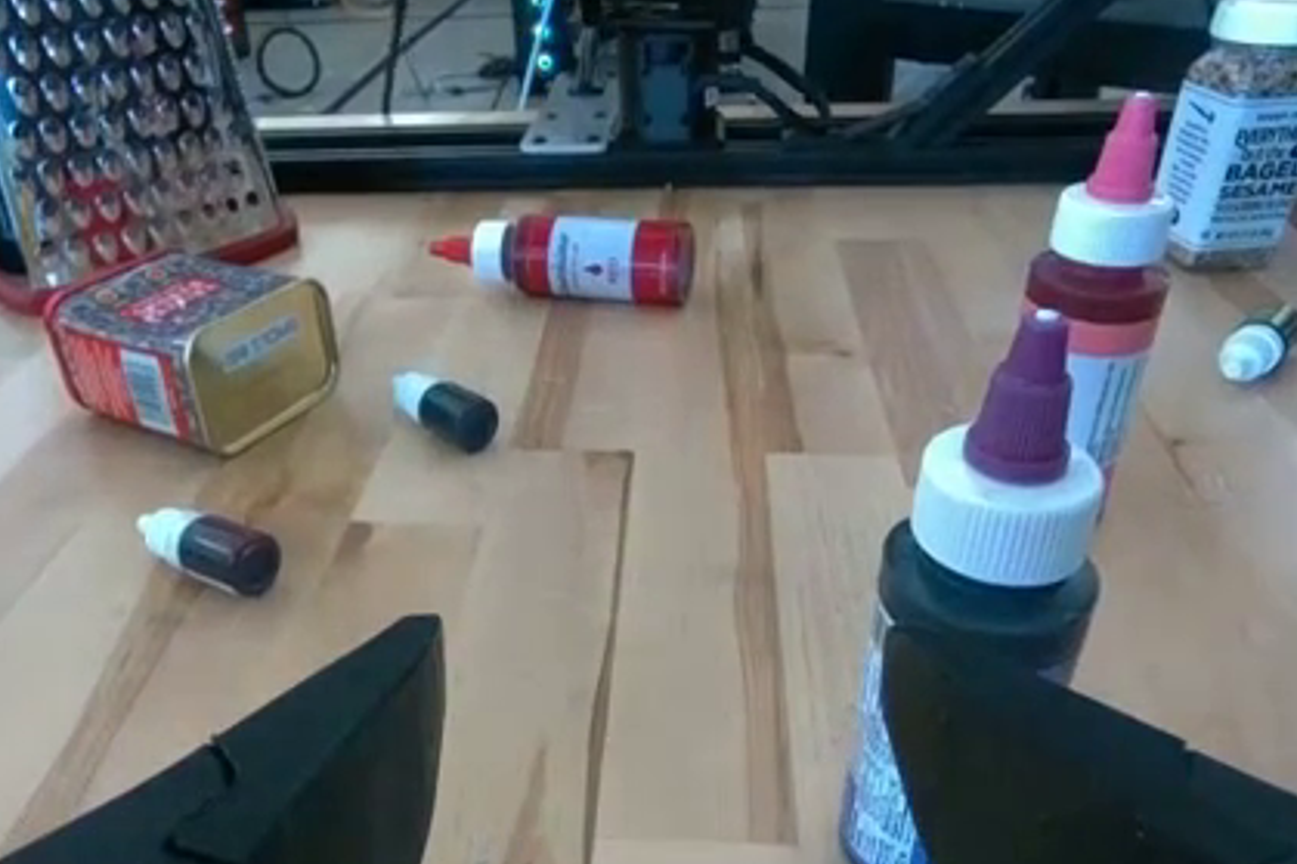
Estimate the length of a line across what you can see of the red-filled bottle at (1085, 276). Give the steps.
True span ≈ 3.4 cm
Edges: (1034, 263), (1166, 298)
Span in the image = √((1166 - 1034)² + (298 - 263)²) = 137 px
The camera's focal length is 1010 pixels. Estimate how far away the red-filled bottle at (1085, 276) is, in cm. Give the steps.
Distance from the camera = focal length · true span / span in the image = 1010 · 3.4 / 137 = 25.1 cm
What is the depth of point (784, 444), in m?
0.343
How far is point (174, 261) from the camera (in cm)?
39.2
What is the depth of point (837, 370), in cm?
38.5
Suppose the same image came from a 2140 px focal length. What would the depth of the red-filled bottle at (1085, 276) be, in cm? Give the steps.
Distance from the camera = focal length · true span / span in the image = 2140 · 3.4 / 137 = 53.1 cm
